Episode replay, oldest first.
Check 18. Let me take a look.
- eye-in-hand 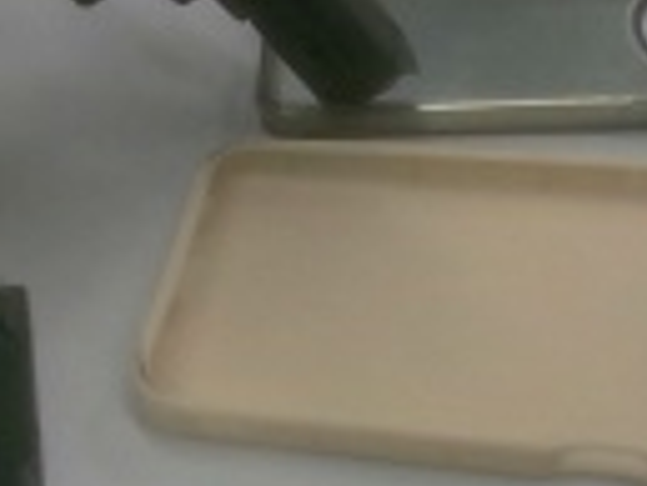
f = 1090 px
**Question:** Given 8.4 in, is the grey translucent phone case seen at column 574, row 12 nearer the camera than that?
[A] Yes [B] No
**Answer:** B

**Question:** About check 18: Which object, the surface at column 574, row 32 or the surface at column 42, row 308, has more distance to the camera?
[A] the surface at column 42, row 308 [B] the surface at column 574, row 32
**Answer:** B

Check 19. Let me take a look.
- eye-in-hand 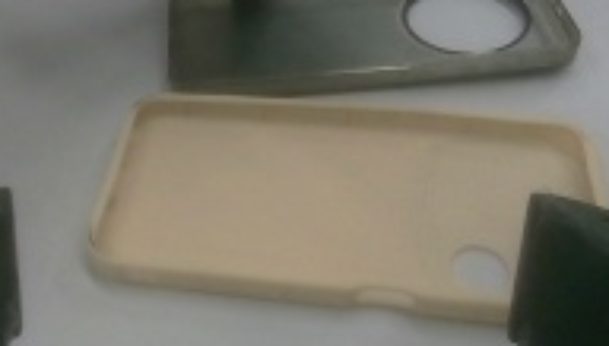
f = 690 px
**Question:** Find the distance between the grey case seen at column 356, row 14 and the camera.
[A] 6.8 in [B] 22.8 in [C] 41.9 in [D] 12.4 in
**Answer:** D

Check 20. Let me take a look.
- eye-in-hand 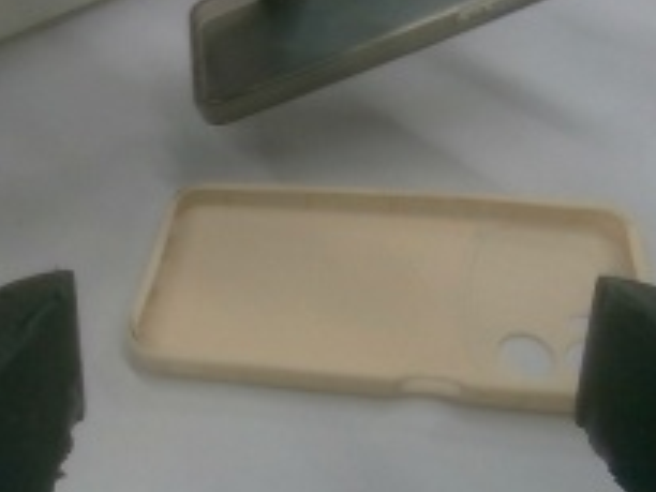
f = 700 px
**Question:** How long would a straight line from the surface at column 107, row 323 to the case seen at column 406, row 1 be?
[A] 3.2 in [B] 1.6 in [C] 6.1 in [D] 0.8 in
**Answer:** C

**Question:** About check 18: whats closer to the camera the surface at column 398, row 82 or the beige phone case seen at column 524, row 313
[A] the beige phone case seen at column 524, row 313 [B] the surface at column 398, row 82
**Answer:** A

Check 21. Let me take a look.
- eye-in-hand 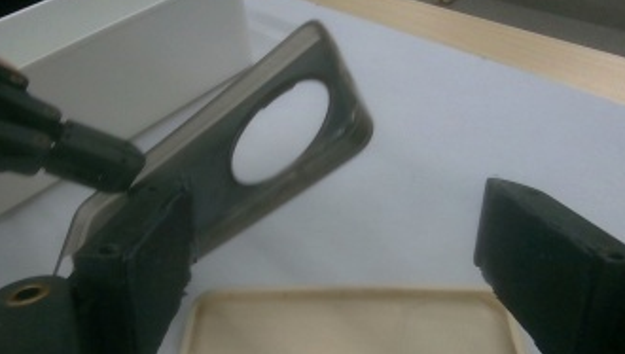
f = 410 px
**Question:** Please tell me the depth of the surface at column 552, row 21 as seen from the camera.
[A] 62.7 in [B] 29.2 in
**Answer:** A

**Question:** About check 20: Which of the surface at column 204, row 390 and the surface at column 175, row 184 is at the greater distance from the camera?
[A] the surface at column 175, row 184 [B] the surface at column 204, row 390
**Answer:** A

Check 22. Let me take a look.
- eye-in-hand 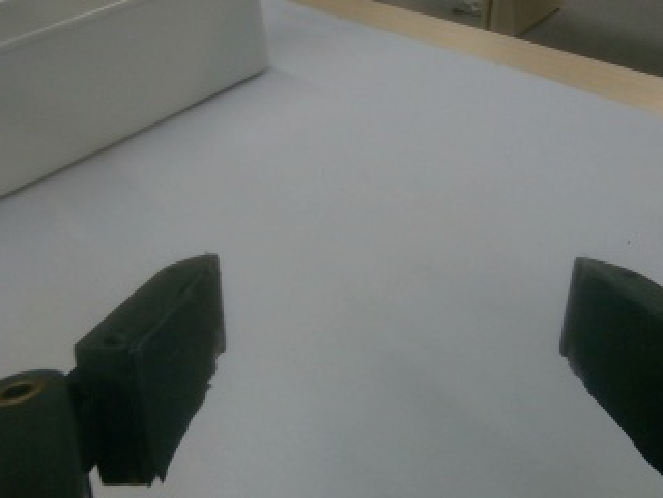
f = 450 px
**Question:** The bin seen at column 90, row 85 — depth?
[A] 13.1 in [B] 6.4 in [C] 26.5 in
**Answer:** A

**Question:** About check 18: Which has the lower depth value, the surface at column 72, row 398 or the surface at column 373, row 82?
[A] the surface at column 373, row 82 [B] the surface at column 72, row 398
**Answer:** B

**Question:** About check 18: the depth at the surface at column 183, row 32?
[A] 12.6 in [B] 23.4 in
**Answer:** A

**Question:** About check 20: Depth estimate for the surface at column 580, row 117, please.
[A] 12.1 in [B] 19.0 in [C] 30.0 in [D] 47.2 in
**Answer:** A

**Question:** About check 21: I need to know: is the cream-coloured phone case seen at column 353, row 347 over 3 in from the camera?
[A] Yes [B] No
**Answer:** A

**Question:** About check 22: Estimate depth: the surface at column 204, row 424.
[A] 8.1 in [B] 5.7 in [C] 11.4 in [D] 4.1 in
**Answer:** A

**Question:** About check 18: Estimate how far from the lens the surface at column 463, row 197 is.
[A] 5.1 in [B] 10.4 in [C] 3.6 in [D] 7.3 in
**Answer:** B

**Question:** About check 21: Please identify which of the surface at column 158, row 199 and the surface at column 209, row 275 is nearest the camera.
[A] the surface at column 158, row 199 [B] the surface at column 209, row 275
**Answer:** A

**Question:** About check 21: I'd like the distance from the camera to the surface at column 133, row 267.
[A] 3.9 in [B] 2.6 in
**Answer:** B

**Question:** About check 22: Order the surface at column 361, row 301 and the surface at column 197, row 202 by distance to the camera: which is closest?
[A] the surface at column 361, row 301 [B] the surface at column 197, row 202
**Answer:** A

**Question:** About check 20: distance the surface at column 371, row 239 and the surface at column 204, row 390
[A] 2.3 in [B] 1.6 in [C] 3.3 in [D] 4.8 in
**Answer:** C

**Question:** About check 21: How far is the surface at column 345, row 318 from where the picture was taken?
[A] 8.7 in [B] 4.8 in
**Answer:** A

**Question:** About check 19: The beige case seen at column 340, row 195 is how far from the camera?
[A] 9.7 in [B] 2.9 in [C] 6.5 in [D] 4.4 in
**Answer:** A

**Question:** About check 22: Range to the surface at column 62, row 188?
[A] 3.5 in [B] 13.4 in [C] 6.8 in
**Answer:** B

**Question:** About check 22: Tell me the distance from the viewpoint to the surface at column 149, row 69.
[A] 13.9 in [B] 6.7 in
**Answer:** A

